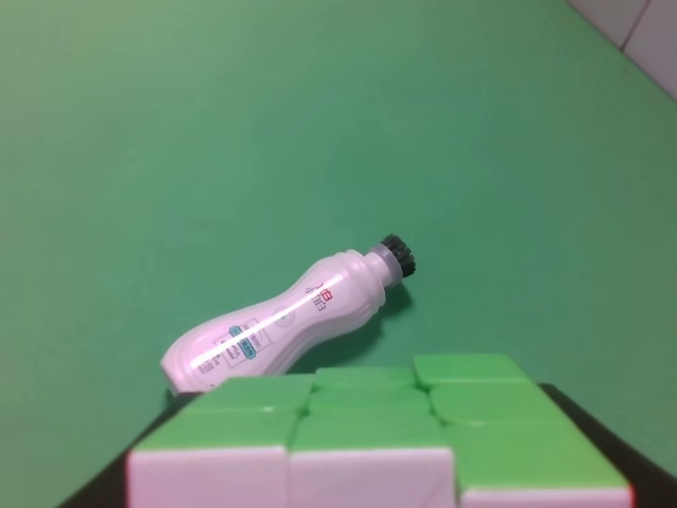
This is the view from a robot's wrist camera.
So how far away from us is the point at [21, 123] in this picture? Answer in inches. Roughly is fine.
16
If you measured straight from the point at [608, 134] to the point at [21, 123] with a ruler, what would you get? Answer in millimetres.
399
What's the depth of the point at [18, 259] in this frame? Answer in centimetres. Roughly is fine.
36
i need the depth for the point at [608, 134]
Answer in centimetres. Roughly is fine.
47
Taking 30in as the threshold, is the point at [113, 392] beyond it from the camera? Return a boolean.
False
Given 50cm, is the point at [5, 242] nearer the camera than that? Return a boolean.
True
